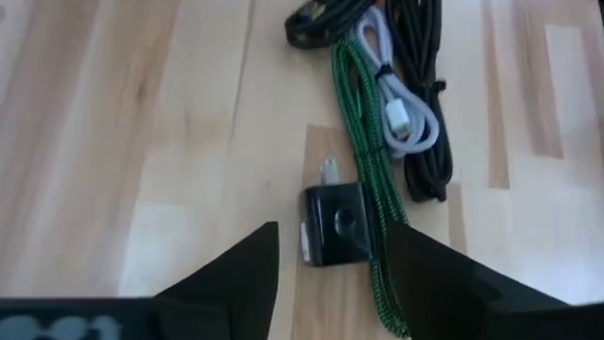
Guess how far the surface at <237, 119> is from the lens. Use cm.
19.8 centimeters

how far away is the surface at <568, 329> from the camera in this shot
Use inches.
1.7 inches

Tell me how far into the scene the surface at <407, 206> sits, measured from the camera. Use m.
0.200 meters

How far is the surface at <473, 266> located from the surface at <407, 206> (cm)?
13.0 centimeters

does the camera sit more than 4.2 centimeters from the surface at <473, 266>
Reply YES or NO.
YES

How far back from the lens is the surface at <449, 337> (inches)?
2.7 inches

